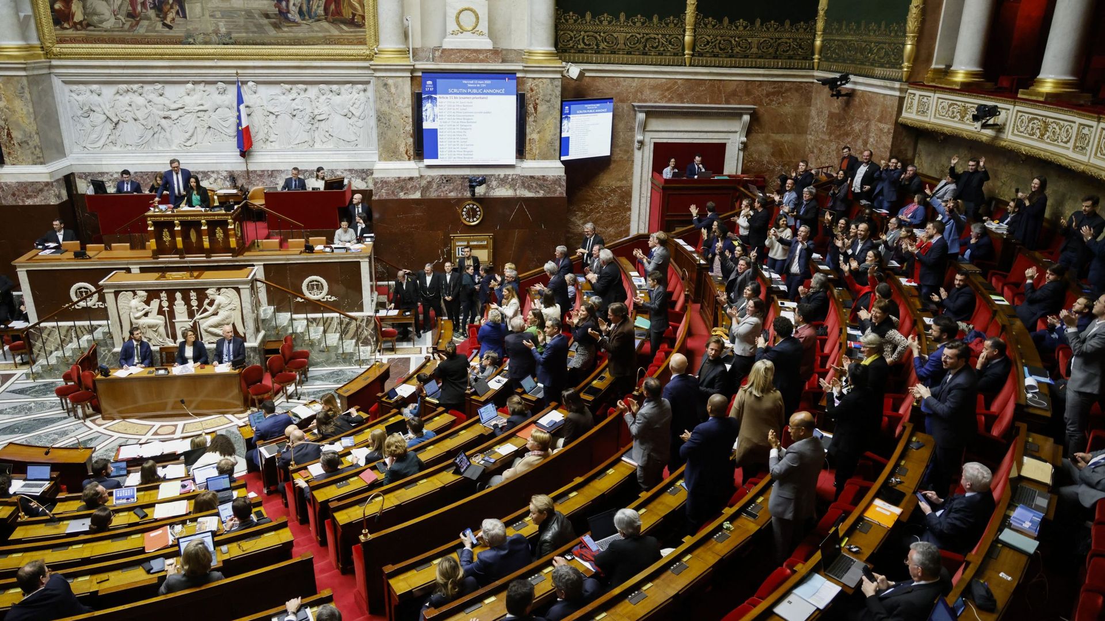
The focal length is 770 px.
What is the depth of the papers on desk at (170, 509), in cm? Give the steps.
Edge pixels: (153, 512), (188, 506)
Real span ≈ 32.4 cm
Span in pixels = sqrt((188 - 153)^2 + (512 - 506)^2) = 36 px
Depth = focal length * real span / span in pixels = 770 * 32.4 / 36 = 693.0 cm
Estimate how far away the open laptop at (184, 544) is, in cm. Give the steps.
Edge pixels: (178, 551), (216, 551)
Real span ≈ 30.5 cm
Span in pixels = 216 - 178 = 38 px
Depth = focal length * real span / span in pixels = 770 * 30.5 / 38 = 618.0 cm
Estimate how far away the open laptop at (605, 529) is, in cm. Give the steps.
Edge pixels: (600, 513), (605, 549)
Real span ≈ 25.4 cm
Span in pixels = sqrt((605 - 600)^2 + (549 - 513)^2) = 36 px
Depth = focal length * real span / span in pixels = 770 * 25.4 / 36 = 543.3 cm
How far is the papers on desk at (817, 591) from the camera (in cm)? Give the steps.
Edge pixels: (792, 593), (841, 588)
Real span ≈ 27.4 cm
Span in pixels = sqrt((841 - 792)^2 + (593 - 588)^2) = 49 px
Depth = focal length * real span / span in pixels = 770 * 27.4 / 49 = 430.6 cm
